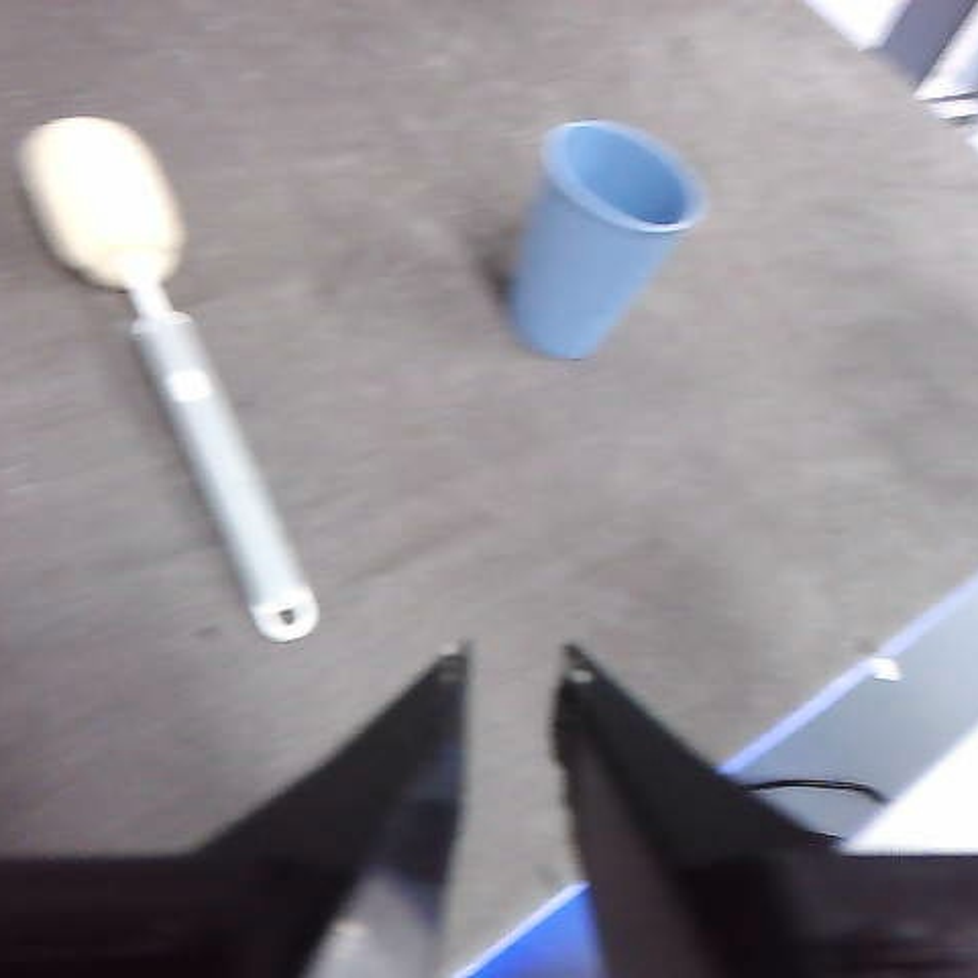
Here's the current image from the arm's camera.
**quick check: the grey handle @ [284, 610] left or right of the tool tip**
left

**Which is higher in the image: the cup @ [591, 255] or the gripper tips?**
the cup @ [591, 255]

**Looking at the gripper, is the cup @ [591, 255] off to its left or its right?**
right

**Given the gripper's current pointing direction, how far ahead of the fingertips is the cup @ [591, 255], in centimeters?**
around 35.3 cm

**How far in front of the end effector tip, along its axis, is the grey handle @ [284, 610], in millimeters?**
around 215 mm

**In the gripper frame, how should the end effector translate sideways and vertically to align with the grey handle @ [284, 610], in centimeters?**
left 9.2 cm, then down 10.3 cm

